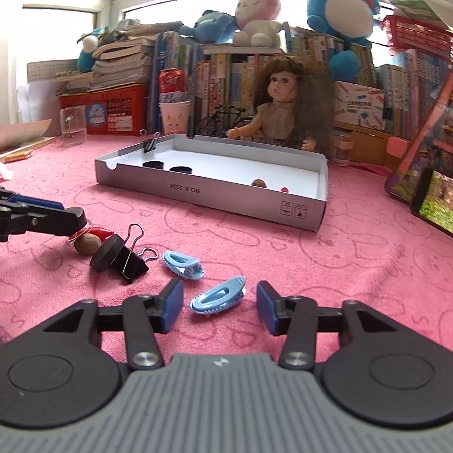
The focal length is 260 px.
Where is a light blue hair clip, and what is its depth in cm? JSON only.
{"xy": [224, 296], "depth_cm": 16.0}
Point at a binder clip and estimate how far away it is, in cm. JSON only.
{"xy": [114, 255], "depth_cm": 17.5}
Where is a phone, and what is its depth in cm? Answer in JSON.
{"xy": [445, 202], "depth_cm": 27.4}
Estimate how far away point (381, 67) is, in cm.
45.7
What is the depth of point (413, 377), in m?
0.040
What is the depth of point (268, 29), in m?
0.533
